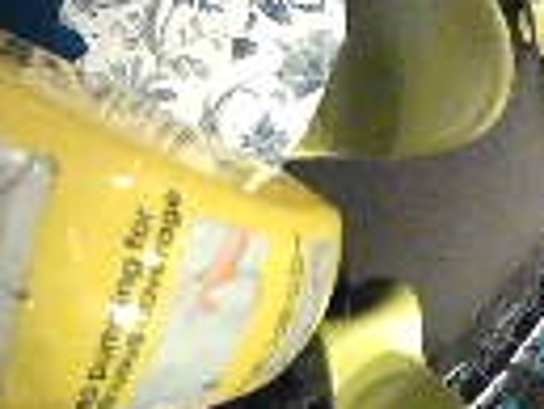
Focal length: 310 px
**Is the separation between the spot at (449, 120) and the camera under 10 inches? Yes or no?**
no

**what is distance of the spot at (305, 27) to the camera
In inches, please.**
15.5 inches from the camera.

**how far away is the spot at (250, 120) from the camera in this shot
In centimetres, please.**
Looks like 39.0 centimetres.

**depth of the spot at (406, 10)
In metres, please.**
Around 0.627 metres.

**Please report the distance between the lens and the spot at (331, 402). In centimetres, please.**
109.9 centimetres, roughly.

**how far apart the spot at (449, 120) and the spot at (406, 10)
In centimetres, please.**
It's about 27.1 centimetres.

